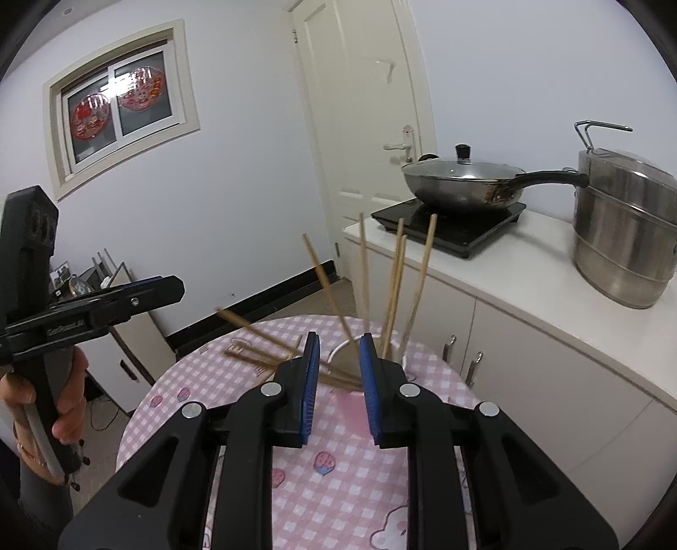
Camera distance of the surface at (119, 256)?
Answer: Approximately 47.1in.
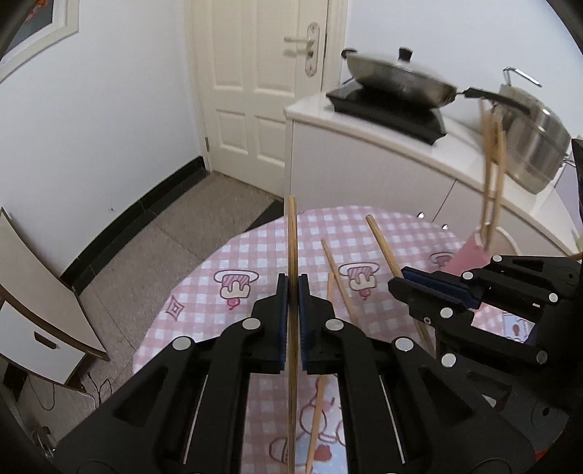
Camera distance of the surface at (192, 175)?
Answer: Approximately 61.3in.
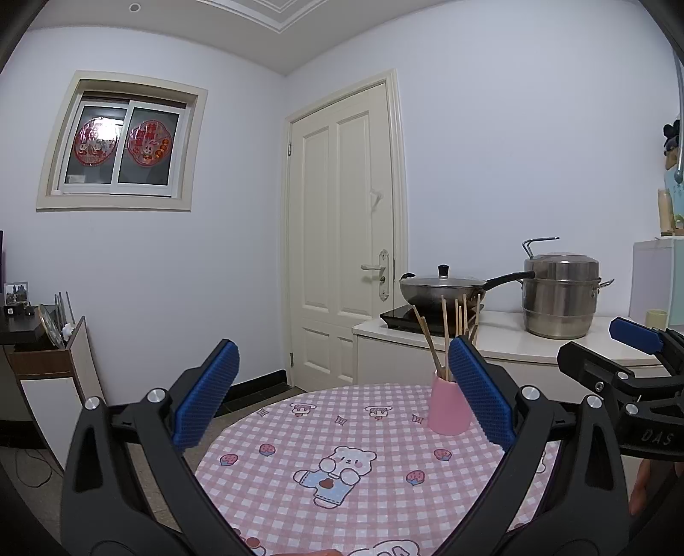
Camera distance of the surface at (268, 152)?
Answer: Approximately 70.6in.
